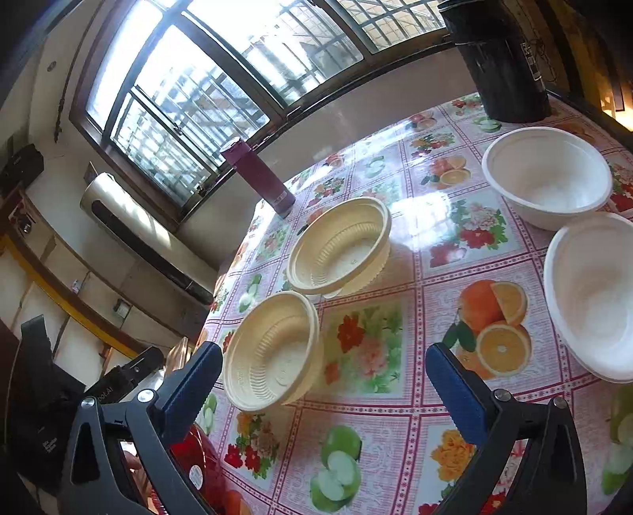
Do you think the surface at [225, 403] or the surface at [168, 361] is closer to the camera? the surface at [225, 403]
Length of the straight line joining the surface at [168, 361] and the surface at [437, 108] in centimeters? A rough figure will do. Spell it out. one hundred seventy-seven centimetres
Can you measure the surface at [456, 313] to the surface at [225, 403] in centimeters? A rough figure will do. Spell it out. thirty-two centimetres
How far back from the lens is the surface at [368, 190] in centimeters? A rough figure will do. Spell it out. forty centimetres
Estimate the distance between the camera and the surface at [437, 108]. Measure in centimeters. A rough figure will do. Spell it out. forty-three centimetres
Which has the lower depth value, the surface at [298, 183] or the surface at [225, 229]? the surface at [298, 183]
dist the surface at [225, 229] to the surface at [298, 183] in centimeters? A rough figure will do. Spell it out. one hundred thirty-three centimetres
